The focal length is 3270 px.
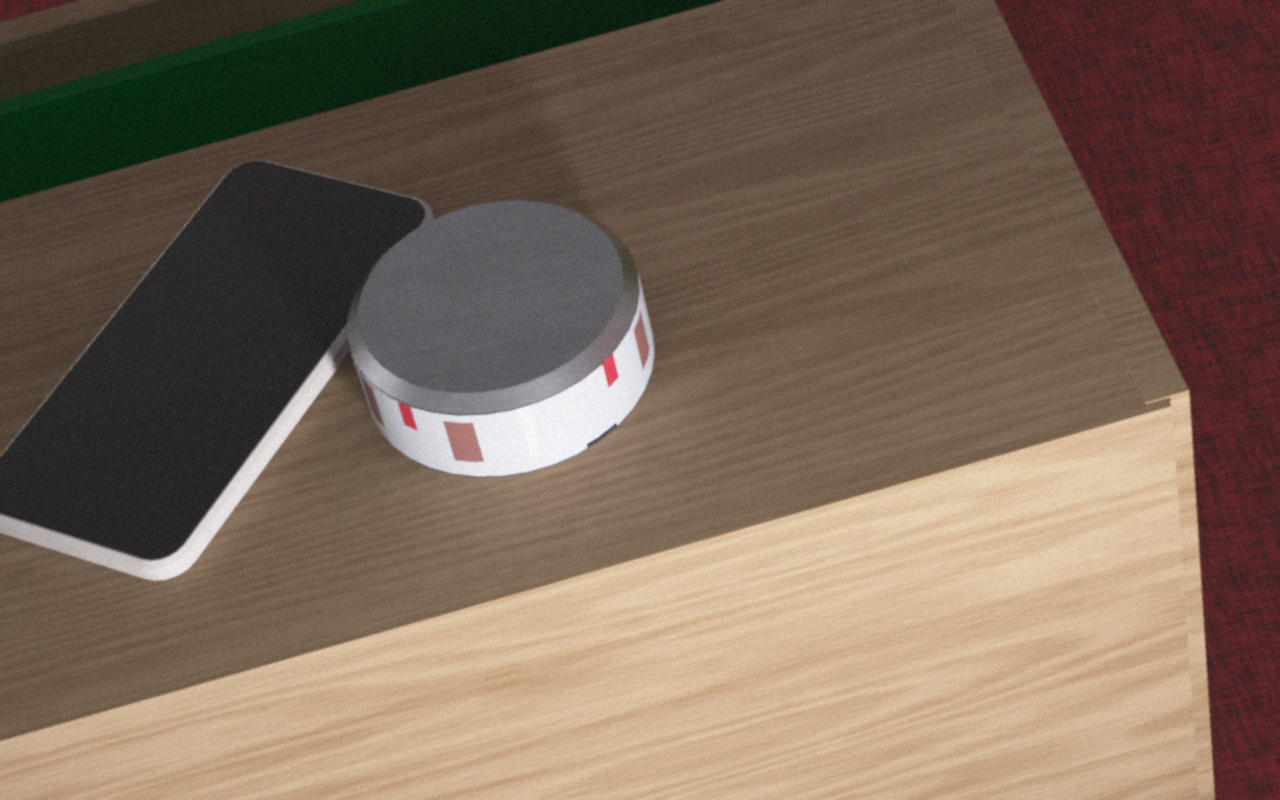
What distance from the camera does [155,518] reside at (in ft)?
3.05

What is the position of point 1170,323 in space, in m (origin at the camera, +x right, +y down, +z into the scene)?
(0.485, -0.070, 2.990)

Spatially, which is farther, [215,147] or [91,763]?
[215,147]

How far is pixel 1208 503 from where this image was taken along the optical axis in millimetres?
2837

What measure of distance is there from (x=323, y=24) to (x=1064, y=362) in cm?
34.2

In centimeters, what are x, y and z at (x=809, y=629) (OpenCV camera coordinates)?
(4.9, 6.6, 93.9)

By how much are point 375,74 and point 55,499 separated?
277 mm

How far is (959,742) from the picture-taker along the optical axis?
99.1cm

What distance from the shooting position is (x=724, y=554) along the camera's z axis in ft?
2.98

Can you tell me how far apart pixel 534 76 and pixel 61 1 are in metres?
2.64

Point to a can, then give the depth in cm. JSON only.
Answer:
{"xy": [502, 338], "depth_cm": 91.9}

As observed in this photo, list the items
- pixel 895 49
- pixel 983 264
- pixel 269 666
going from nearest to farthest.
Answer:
1. pixel 269 666
2. pixel 983 264
3. pixel 895 49

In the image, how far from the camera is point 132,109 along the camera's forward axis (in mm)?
1153

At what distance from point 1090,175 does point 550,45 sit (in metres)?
2.02

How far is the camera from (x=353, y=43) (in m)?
1.16

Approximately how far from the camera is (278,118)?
1171mm

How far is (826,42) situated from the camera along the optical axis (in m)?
1.04

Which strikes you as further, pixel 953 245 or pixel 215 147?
pixel 215 147
